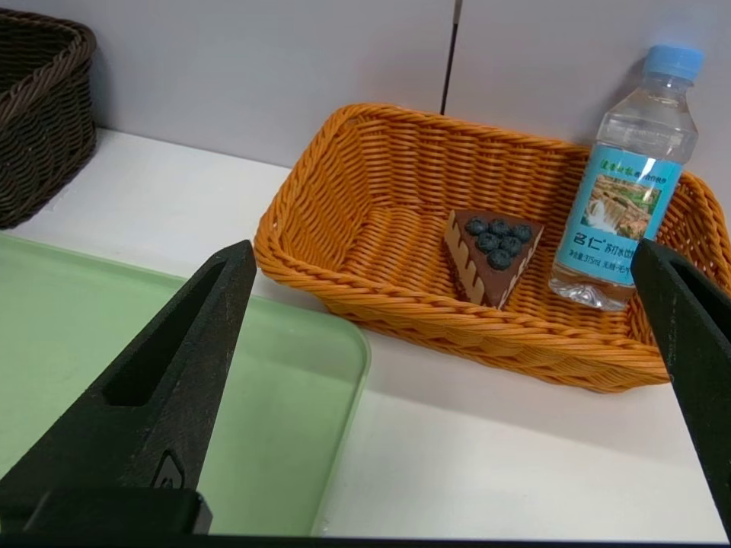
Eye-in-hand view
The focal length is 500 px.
Need the closer of the spot at pixel x=47, y=96 and the spot at pixel x=355, y=457 to the camera.
Answer:
Going with the spot at pixel x=355, y=457.
How much more depth does the spot at pixel x=20, y=243 have than the spot at pixel x=691, y=316?
Answer:
29.6 cm more distance.
Q: distance between the chocolate cake slice seen at x=489, y=255 and the spot at pixel x=682, y=307?
Answer:
Somewhere around 23.2 cm.
Does the chocolate cake slice seen at x=489, y=255 sit beyond the 80 cm mark from the camera?
Answer:
No
Work out which of the spot at pixel x=350, y=221 and the spot at pixel x=42, y=520 is closer to the camera.
Answer:
That's the spot at pixel x=42, y=520.
Estimate the distance from the camera to the spot at pixel x=682, y=307.
Answer:
About 10.0 cm from the camera.
